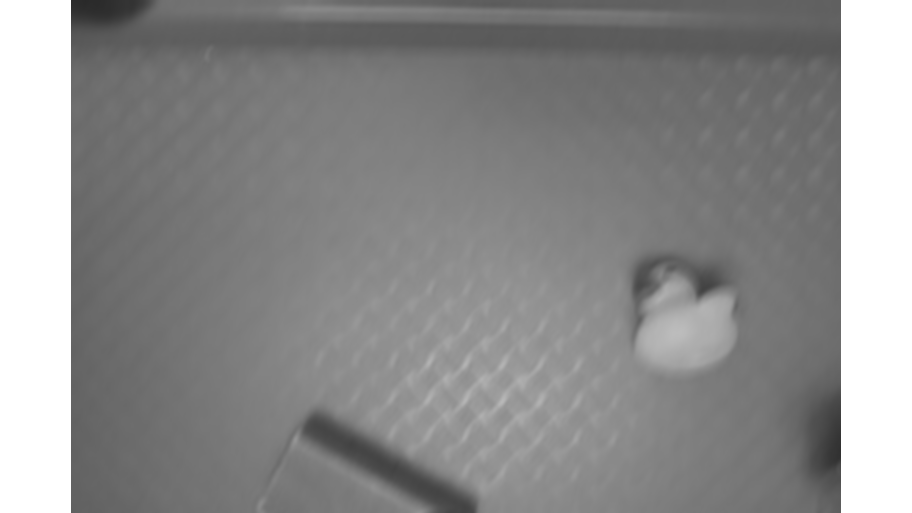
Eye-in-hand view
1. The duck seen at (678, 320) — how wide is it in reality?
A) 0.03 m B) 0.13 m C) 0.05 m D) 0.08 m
A
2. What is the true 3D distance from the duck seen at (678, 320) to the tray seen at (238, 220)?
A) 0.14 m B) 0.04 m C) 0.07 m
A
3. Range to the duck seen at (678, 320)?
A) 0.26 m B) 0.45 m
A
